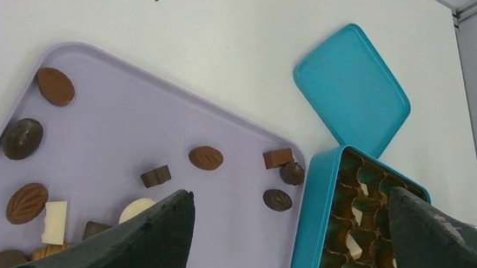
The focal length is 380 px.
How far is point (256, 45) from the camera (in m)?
0.50
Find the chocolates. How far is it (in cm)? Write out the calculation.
Position in the image: (206, 156)
Edges: (189, 158), (223, 158)
Apparent size = 223 - 189 = 34 px
Physical size ~ 3.6 cm
Depth = focal length * physical size / apparent size = 380 * 3.6 / 34 = 40.2 cm
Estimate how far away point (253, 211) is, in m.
0.43
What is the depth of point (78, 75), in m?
0.36
